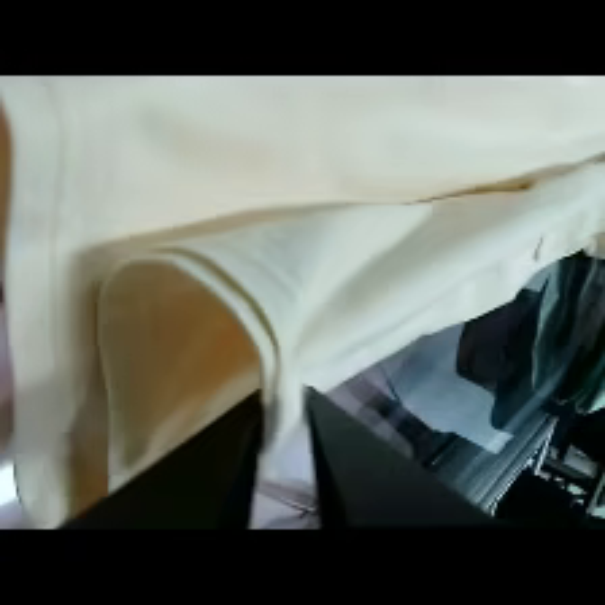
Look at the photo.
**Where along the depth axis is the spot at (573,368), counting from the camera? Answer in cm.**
96.3 centimetres.

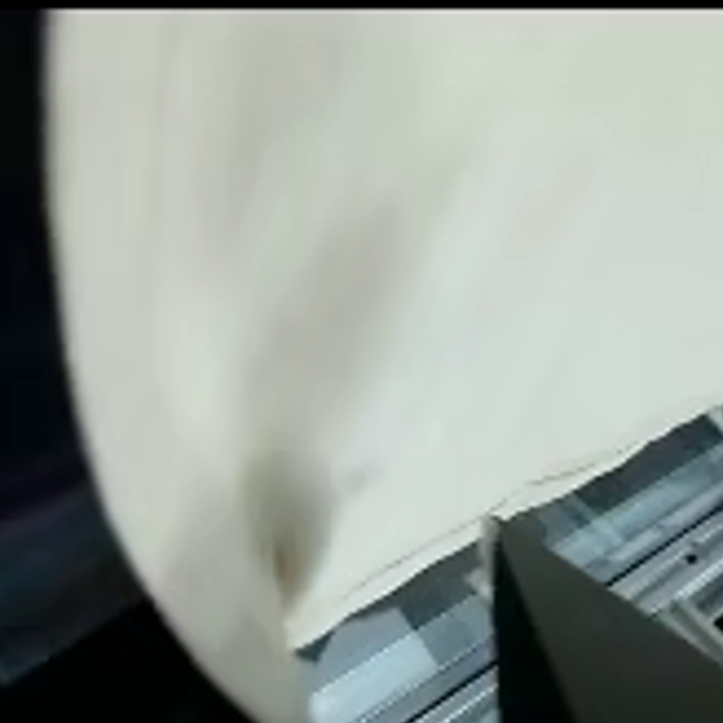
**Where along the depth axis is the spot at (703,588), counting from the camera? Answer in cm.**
45.8 centimetres.

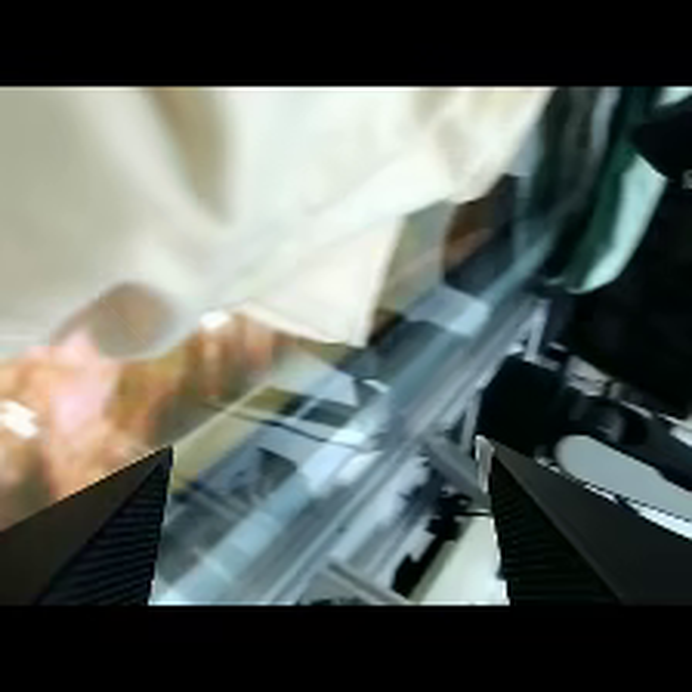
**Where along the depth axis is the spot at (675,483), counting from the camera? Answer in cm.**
69.0 centimetres.

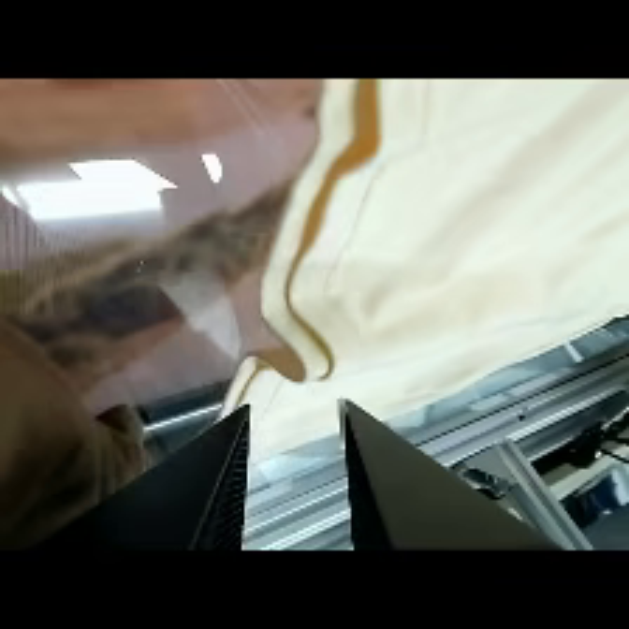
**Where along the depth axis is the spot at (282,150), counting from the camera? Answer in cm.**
17.5 centimetres.

